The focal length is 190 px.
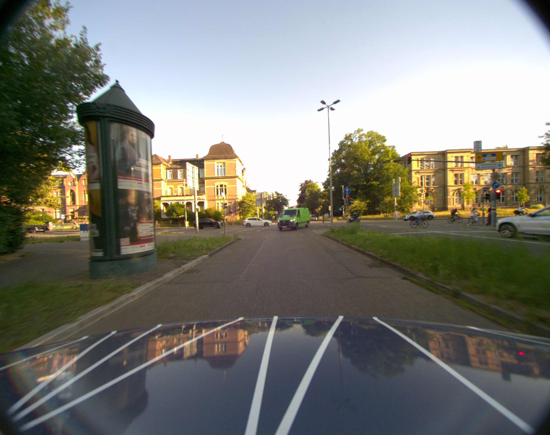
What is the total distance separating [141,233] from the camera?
5.35m

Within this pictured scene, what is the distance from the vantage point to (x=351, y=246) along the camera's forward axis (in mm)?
8935

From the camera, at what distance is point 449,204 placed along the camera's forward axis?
48216mm

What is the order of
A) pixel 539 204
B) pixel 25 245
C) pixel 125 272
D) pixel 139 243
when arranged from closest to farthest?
pixel 125 272
pixel 139 243
pixel 25 245
pixel 539 204

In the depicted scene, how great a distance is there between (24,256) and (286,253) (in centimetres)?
1196

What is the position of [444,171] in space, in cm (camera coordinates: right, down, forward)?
(4267, -1218, 4900)

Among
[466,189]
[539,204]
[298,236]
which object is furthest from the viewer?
[539,204]

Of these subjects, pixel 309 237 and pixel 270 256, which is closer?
pixel 270 256

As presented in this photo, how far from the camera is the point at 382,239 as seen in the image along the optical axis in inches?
372

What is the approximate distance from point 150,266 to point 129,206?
69.3 inches

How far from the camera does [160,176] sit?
4470 cm

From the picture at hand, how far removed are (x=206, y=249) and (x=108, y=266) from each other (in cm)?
456

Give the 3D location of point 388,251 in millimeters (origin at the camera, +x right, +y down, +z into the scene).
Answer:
(3829, 1089, 6554)

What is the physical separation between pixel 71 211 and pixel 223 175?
1449 inches

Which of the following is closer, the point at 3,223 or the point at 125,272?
the point at 125,272

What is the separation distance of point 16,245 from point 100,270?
7.82 metres

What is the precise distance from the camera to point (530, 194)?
47.9 metres

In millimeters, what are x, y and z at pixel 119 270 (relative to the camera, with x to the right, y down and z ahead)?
(-3961, 1283, 4878)

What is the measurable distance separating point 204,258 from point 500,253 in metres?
8.51

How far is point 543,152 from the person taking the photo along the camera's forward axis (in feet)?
56.2

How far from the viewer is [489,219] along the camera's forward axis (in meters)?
18.0

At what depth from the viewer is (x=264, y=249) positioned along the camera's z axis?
995cm
